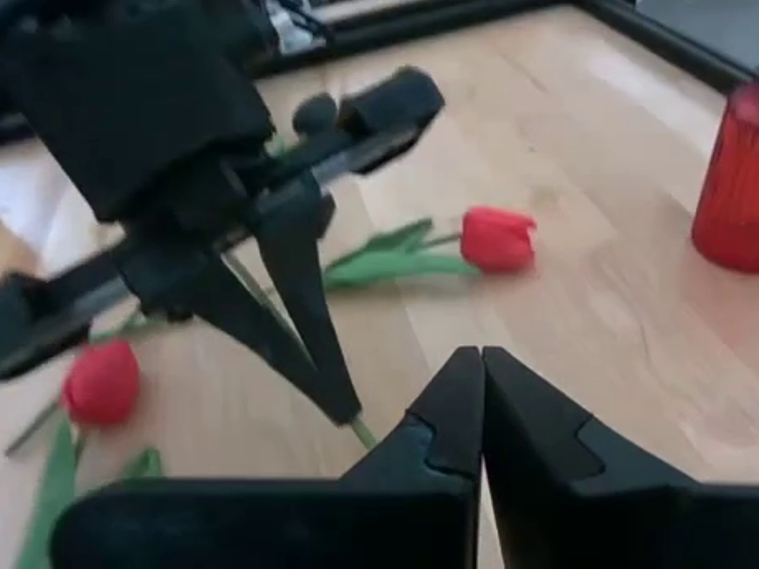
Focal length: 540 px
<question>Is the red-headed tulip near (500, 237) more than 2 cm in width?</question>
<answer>Yes</answer>
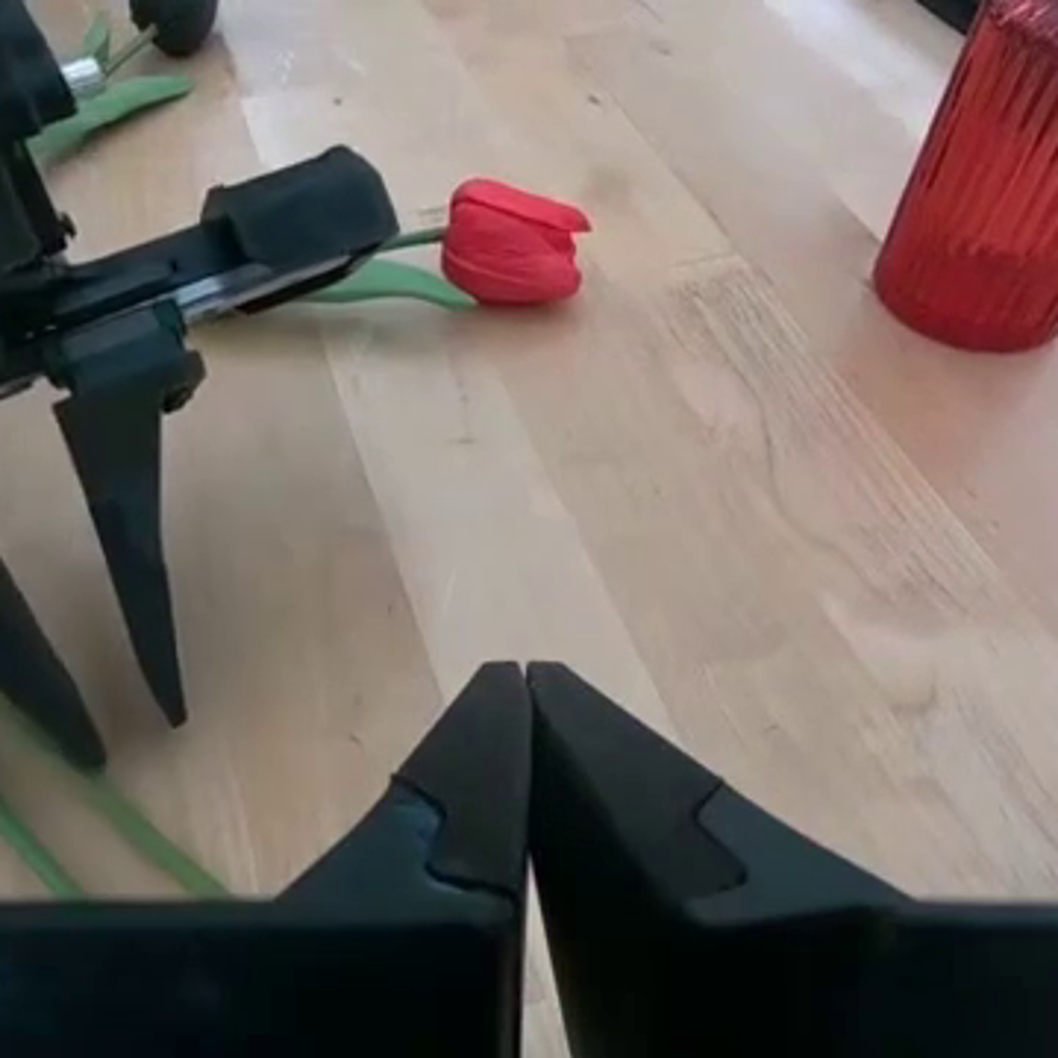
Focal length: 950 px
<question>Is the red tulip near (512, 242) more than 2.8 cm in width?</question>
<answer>Yes</answer>
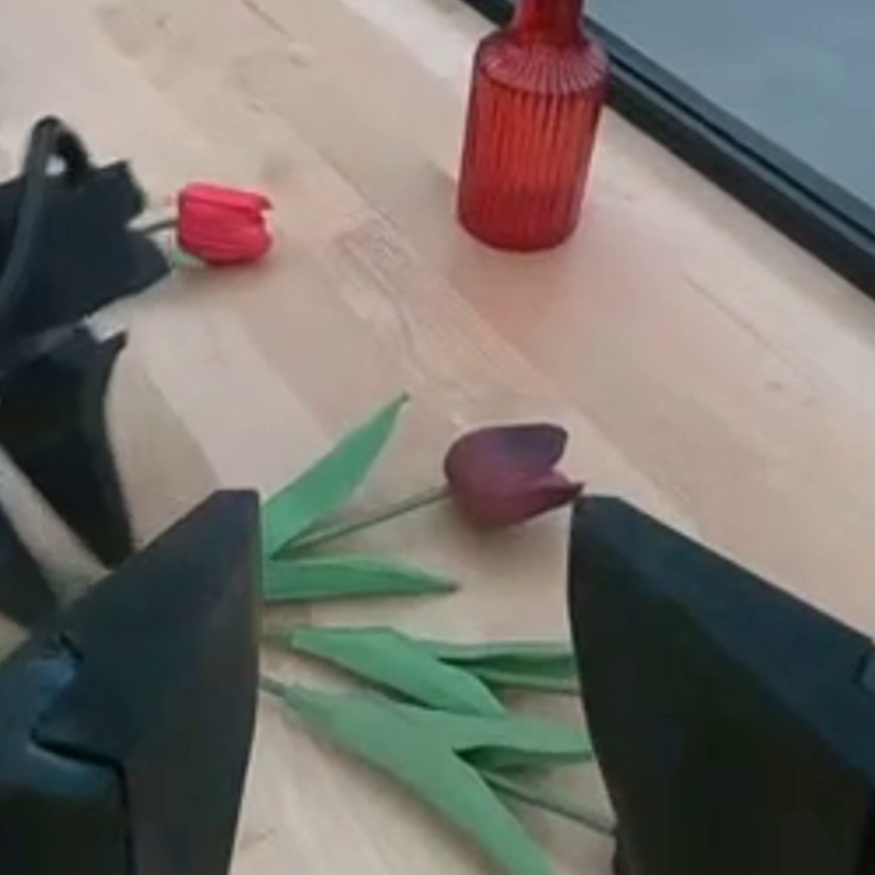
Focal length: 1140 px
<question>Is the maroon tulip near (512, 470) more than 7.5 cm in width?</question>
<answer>No</answer>
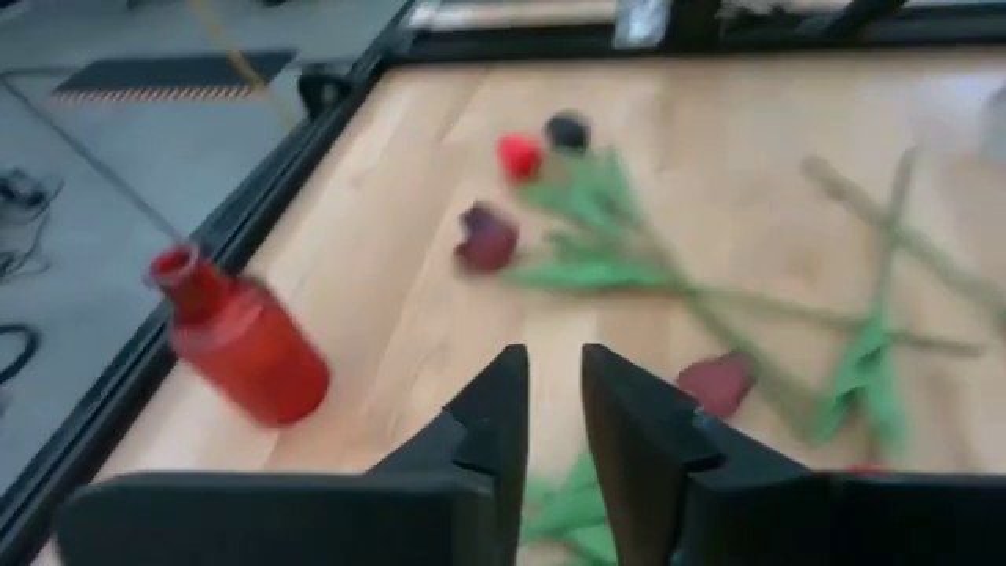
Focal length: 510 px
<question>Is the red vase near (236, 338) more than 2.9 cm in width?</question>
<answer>Yes</answer>
